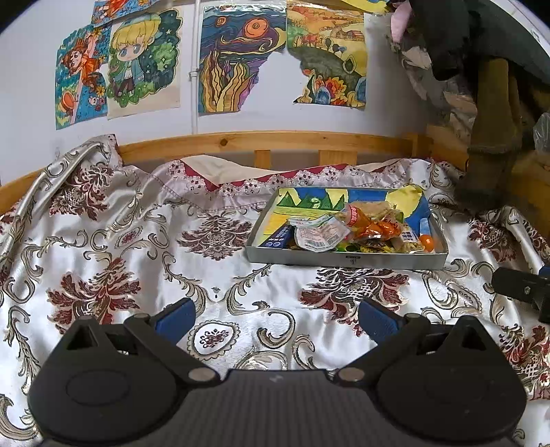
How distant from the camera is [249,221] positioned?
0.556 m

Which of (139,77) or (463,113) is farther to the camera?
(139,77)

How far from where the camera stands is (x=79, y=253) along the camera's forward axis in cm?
34.7

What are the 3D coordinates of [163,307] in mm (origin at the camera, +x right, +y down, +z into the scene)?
(-157, 94, 318)

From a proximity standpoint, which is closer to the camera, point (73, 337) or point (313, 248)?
point (73, 337)

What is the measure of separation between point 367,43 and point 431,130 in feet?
1.179

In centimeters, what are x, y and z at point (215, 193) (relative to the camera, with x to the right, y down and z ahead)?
(-15.4, -11.3, 61.6)

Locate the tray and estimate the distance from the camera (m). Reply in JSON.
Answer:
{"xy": [344, 261], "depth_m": 0.403}

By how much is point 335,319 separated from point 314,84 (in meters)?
0.680

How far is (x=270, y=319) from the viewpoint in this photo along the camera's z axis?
0.944 ft

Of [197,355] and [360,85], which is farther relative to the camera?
[360,85]

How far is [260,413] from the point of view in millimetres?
46

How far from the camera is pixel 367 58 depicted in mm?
630

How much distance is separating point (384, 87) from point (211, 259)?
74.8cm

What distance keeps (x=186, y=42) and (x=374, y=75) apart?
0.595 metres

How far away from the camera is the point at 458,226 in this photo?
0.439 m

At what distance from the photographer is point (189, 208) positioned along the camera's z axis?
1.955 ft

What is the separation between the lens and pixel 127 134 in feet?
2.133
